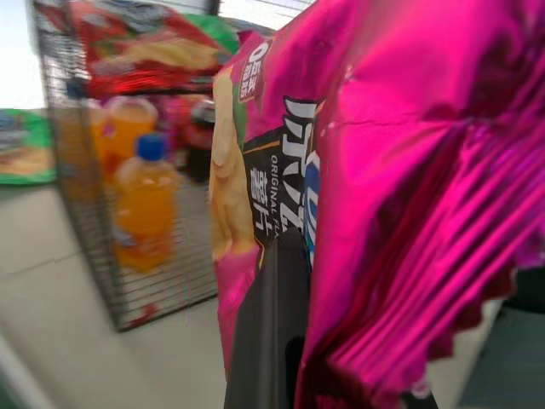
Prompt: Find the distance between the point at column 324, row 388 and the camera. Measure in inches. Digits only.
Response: 2.4

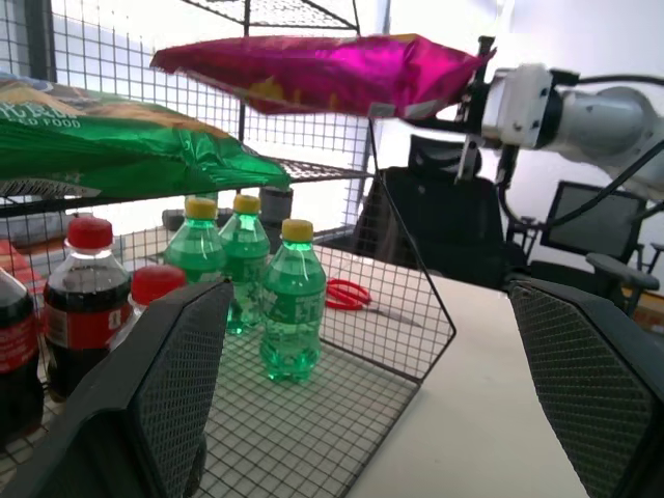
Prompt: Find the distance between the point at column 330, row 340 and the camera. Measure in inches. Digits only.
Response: 19.1

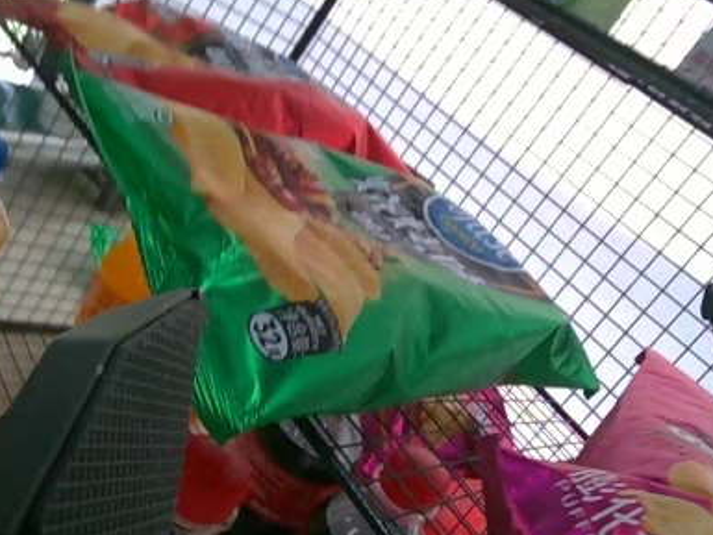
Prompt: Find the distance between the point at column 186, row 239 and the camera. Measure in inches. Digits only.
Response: 7.5

